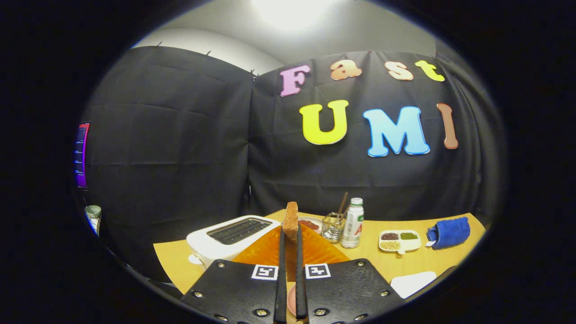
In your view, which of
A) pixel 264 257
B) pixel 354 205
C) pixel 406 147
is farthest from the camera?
pixel 406 147

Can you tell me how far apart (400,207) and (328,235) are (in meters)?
0.490

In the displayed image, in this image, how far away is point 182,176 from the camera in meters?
0.741

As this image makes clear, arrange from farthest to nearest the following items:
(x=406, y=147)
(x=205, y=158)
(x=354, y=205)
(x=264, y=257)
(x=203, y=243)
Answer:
(x=205, y=158) → (x=406, y=147) → (x=354, y=205) → (x=203, y=243) → (x=264, y=257)

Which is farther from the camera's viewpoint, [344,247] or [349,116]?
[349,116]

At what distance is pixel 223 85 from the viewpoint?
978 mm

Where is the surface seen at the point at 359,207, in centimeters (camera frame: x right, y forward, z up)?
(20.6, 40.5, -13.8)

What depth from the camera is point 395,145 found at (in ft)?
2.184

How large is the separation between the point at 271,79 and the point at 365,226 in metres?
1.538

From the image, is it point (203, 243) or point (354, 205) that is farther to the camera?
point (354, 205)

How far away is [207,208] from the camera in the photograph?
870 millimetres

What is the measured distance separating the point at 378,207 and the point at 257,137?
3.503 feet

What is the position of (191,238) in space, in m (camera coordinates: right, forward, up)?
(-0.198, 0.205, -0.159)

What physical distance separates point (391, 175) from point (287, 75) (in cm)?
124.8

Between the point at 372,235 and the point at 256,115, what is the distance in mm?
1295

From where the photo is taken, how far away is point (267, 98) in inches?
46.05

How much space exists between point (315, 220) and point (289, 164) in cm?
50.6

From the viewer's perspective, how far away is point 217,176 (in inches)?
38.01

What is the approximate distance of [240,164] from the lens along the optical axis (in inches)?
44.49

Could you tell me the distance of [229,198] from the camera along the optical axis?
1033mm

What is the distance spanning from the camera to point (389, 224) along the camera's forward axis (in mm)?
532

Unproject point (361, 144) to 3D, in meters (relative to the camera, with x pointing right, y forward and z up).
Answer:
(0.396, 0.777, 0.154)

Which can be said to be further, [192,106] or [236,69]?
[236,69]
